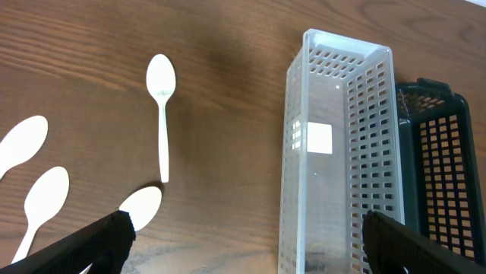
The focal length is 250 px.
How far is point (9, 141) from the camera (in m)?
0.282
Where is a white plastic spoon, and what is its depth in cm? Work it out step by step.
Location: (24, 139)
Edges: (10, 130), (29, 158)
Apparent size = √((29 − 10)² + (158 − 130)²) = 34 px
Real size ≈ 4.0 cm
Distance = focal length × real size ÷ apparent size = 250 × 4.0 ÷ 34 = 29.4 cm
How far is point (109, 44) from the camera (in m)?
0.333
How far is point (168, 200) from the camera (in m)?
0.310
